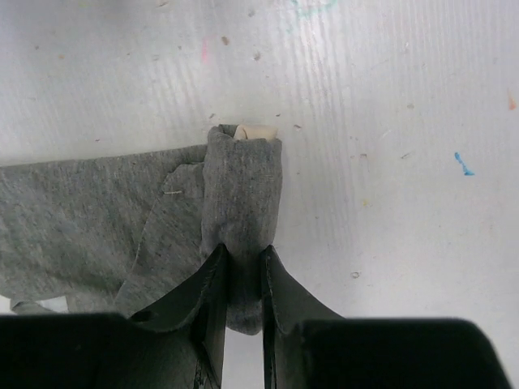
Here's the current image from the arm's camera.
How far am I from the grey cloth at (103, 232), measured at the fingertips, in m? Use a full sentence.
The distance from the fingertips to the grey cloth at (103, 232) is 0.069 meters.
